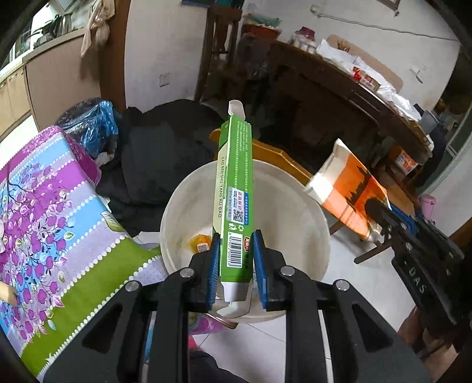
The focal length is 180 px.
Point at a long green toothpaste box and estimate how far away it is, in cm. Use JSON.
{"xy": [233, 188], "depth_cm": 13.0}
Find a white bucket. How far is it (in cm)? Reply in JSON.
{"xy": [292, 224], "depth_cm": 32.4}
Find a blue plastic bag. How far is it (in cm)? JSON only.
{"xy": [92, 127], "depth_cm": 60.5}
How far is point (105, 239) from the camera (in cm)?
18.5
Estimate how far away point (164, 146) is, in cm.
78.1
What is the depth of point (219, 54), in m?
1.116
